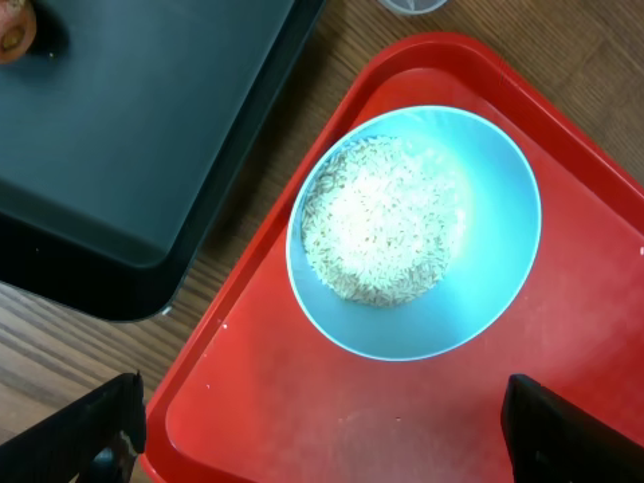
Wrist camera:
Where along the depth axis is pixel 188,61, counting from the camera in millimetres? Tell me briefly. Pixel 188,61 sits 198 mm from the camera.
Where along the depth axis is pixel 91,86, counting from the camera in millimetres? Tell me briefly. Pixel 91,86 sits 195 mm from the camera.
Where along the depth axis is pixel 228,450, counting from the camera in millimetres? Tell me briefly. Pixel 228,450 sits 271 mm from the camera.
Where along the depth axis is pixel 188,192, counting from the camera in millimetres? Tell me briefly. Pixel 188,192 sits 217 mm from the camera.
